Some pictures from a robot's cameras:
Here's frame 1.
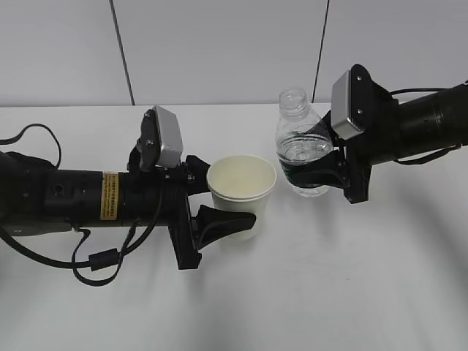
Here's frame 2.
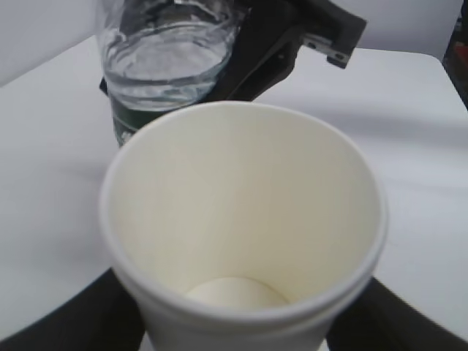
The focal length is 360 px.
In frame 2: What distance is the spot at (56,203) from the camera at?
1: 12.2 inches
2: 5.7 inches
1
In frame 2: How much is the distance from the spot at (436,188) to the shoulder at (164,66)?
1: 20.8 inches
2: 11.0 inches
2
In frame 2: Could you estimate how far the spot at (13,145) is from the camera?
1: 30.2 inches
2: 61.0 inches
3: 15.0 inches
3
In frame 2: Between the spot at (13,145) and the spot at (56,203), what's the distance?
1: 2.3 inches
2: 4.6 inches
2
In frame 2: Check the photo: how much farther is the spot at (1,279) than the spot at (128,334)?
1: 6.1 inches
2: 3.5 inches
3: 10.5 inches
1
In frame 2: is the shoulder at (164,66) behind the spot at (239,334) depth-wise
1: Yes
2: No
1
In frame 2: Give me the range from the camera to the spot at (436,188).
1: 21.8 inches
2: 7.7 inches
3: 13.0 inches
3
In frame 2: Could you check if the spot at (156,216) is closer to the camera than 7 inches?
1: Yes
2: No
1
